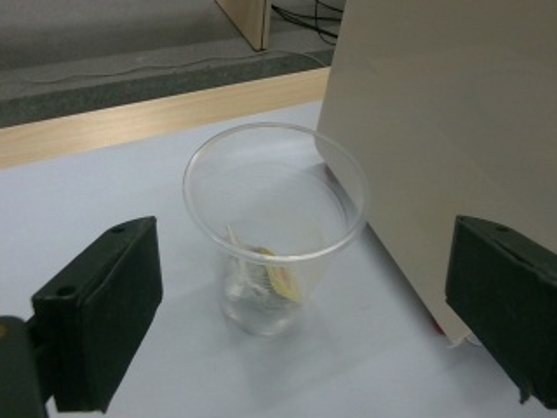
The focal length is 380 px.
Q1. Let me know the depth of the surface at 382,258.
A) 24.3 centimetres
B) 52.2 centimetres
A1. A) 24.3 centimetres

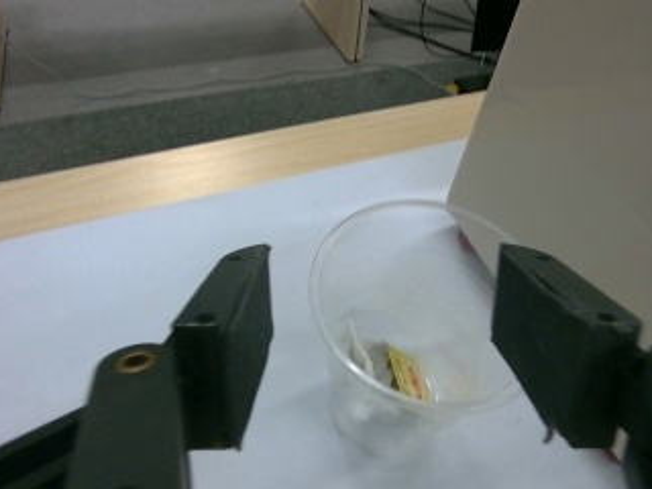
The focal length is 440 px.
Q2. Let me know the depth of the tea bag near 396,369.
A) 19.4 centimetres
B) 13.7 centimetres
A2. A) 19.4 centimetres

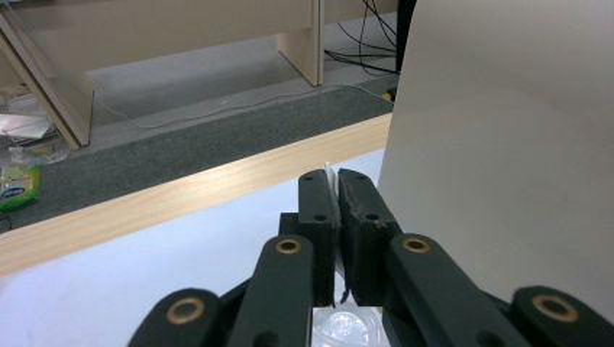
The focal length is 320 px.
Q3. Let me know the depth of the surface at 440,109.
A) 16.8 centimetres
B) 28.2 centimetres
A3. A) 16.8 centimetres

